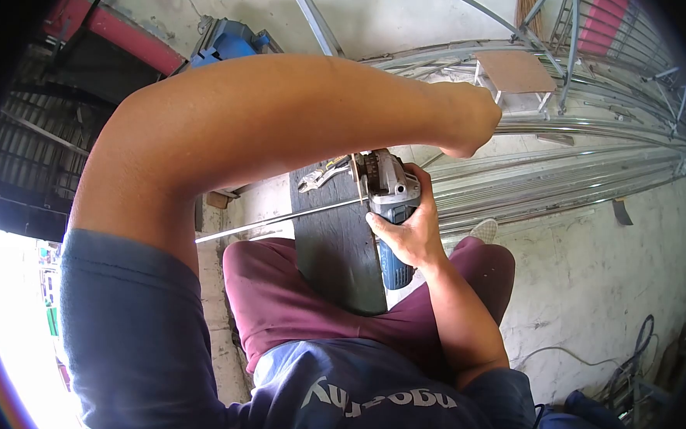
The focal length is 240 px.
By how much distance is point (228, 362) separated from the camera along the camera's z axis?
43.24 inches

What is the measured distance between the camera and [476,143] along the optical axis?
218 mm

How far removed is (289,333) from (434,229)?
388mm

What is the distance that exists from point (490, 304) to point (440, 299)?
0.507ft

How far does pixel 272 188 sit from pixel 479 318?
1225 mm

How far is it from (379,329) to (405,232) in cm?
24.6

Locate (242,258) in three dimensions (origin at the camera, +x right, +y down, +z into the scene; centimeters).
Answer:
(-26.8, 11.4, 58.6)

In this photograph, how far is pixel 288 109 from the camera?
4.45 inches

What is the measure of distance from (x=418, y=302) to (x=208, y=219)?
132.0 cm

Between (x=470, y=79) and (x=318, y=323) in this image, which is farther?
(x=470, y=79)

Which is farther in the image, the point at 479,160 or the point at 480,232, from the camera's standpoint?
the point at 479,160

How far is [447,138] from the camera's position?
191 millimetres

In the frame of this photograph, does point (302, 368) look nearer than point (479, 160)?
Yes

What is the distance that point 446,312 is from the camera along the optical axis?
1.097ft

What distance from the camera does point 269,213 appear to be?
1.297 metres

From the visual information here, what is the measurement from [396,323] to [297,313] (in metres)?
0.223

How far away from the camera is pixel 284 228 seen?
3.900ft

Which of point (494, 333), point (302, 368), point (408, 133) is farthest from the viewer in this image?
point (494, 333)

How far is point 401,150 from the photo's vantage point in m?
1.087

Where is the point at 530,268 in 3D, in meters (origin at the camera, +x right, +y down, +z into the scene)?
(0.840, 0.230, 0.806)

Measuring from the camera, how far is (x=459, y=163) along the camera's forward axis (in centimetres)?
100.4

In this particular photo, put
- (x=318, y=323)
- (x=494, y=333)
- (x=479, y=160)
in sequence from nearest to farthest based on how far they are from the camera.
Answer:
(x=494, y=333)
(x=318, y=323)
(x=479, y=160)

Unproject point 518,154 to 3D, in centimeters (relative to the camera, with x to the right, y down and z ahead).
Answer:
(85.3, -30.4, 90.5)
